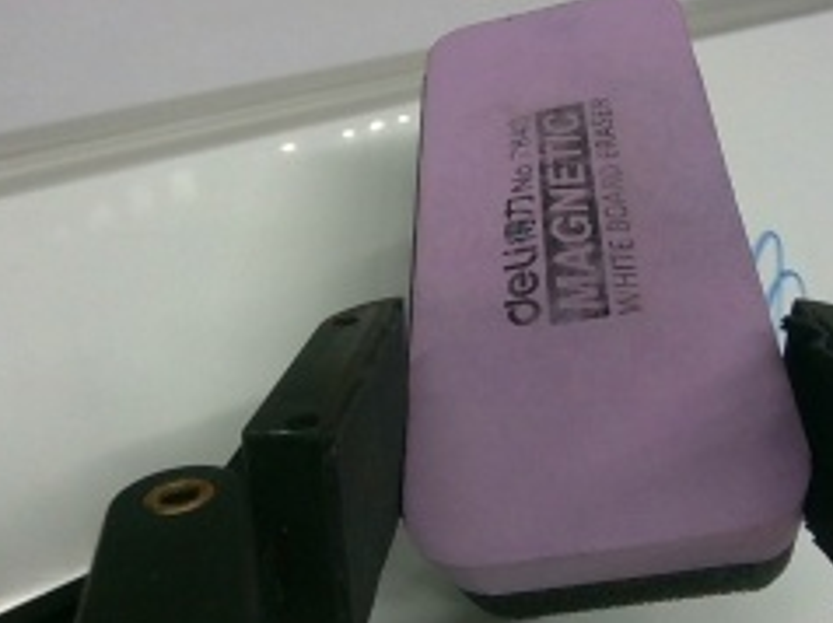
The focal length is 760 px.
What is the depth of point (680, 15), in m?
0.130
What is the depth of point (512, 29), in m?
0.129
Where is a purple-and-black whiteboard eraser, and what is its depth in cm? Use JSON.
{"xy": [610, 446], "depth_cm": 8.3}
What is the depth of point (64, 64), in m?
0.195
